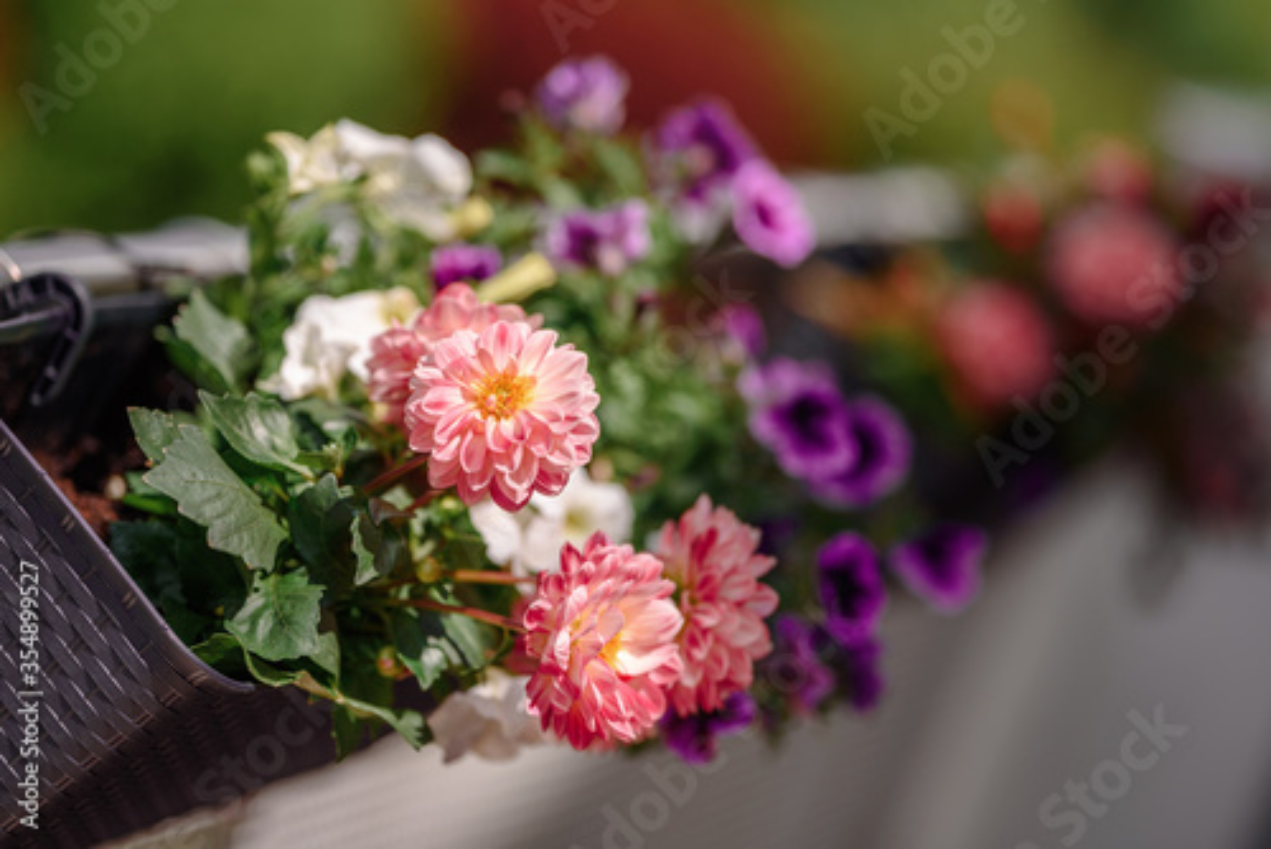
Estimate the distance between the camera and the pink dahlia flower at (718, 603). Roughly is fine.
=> 27 inches
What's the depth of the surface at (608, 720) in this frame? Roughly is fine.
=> 25 inches
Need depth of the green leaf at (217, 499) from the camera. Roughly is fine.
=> 25 inches
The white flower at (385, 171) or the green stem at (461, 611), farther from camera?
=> The white flower
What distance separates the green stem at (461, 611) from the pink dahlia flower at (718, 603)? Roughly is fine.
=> 4 inches
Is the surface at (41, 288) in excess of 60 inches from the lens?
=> No
